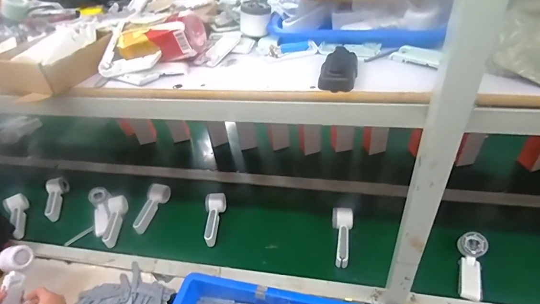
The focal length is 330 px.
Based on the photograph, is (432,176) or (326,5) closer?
(432,176)

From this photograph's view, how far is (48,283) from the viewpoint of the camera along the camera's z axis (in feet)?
2.826

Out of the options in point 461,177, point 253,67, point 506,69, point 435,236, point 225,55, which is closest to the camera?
point 506,69

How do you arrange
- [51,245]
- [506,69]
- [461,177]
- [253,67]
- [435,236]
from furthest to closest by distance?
[461,177]
[51,245]
[435,236]
[253,67]
[506,69]

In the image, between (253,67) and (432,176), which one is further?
(253,67)

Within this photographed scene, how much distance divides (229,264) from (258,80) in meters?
0.559

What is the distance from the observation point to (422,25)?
1.786ft

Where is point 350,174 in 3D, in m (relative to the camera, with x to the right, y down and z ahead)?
(0.282, 0.080, 1.163)

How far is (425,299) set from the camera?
75.5 cm

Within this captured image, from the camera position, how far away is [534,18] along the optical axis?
423mm

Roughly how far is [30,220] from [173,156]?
0.493 m

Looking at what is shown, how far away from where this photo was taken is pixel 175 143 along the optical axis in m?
1.276

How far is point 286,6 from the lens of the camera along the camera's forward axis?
2.078 feet

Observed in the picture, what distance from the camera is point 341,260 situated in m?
0.823

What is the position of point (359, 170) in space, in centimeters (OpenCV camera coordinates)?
(31.1, 6.6, 115.2)

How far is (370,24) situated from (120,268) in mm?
842

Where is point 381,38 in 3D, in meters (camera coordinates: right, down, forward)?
(0.191, -0.194, 0.567)

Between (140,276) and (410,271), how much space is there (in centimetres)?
65.4

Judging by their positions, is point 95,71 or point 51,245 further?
point 51,245

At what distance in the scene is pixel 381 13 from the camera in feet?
1.868

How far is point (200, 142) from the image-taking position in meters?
1.277

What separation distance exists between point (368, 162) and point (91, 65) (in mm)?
882

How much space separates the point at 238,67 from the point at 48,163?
1.005m
